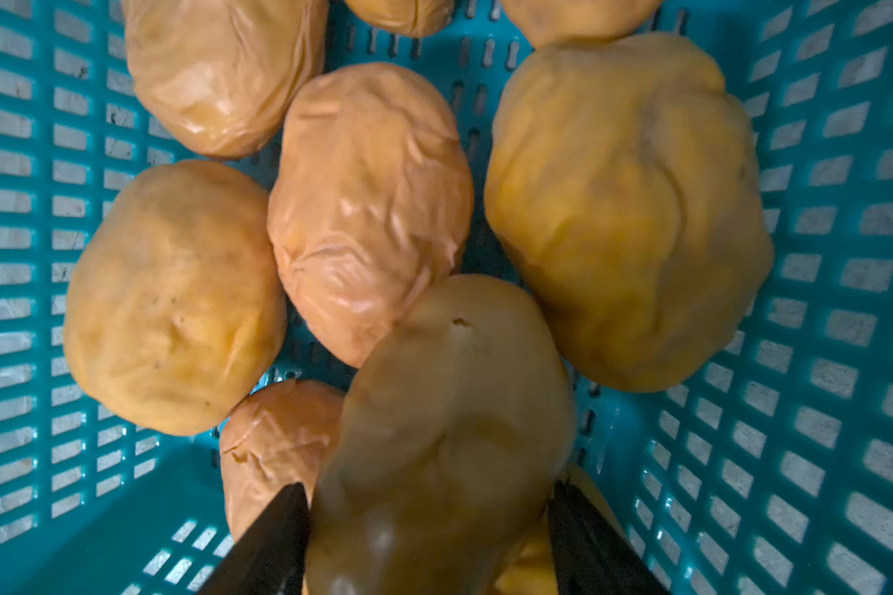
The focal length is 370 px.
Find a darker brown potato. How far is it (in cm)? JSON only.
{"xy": [444, 427], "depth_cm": 8.2}
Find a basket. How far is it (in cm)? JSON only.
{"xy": [7, 254], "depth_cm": 11.9}
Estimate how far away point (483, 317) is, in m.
0.092
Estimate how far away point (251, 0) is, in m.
0.107
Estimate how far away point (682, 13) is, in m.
0.127
